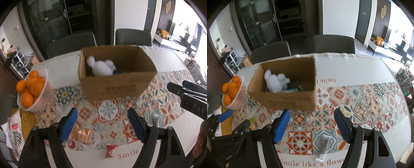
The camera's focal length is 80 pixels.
<question>depth from camera for the sachet at [323, 146]
(in m) Leave out the unit.</question>
<answer>0.231</answer>
<question>I need to know: is the surface at [367, 107] over 0.1 metres from the camera? Write 1 for yes and 0 for no.</question>
<answer>1</answer>
<question>how much farther is the surface at [310, 27] compared to the surface at [261, 115]
(in m) Leave out the unit.</question>
<answer>0.836</answer>
<question>Compute the depth of the surface at [281, 68] in camera coordinates. (in m) Leave out the unit.</question>
<answer>0.312</answer>
<question>Am I right that the surface at [320, 137] is closer to the camera than the surface at [363, 76], or not? Write 1 for yes and 0 for no.</question>
<answer>1</answer>
<question>Tell me if the surface at [378, 77] is beyond 0.7 metres from the camera. Write 1 for yes and 0 for no.</question>
<answer>0</answer>
<question>How much is the distance from the surface at [320, 137] to the surface at [367, 107]? (in m) Leave out the unit.</question>
<answer>0.259</answer>
